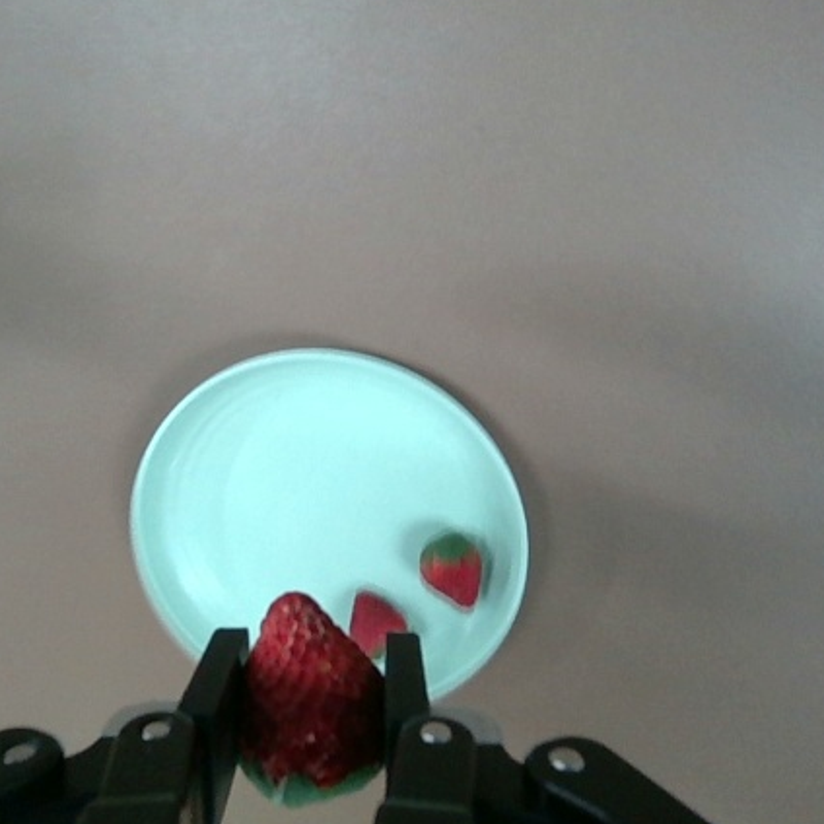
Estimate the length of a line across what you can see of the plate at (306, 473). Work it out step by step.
Actual span ~ 19.5 cm
Edges: (134, 481), (527, 546)
Apparent span = sqrt((527 - 134)**2 + (546 - 481)**2) = 398 px
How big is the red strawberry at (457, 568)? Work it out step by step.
Actual span ~ 3.2 cm
Edges: (425, 546), (480, 583)
Apparent span = sqrt((480 - 425)**2 + (583 - 546)**2) = 66 px
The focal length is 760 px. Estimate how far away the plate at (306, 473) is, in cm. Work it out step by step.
Distance from the camera = focal length * actual span / apparent span = 760 * 19.5 / 398 = 37.2 cm
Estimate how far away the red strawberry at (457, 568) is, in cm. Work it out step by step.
Distance from the camera = focal length * actual span / apparent span = 760 * 3.2 / 66 = 36.8 cm
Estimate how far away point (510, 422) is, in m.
0.36
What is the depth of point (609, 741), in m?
0.41
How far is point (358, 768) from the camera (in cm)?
13.7
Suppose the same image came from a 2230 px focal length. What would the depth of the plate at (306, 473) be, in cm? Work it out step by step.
Distance from the camera = focal length * actual span / apparent span = 2230 * 19.5 / 398 = 109.3 cm
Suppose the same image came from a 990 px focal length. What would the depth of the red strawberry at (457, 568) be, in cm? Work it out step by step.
Distance from the camera = focal length * actual span / apparent span = 990 * 3.2 / 66 = 48.0 cm
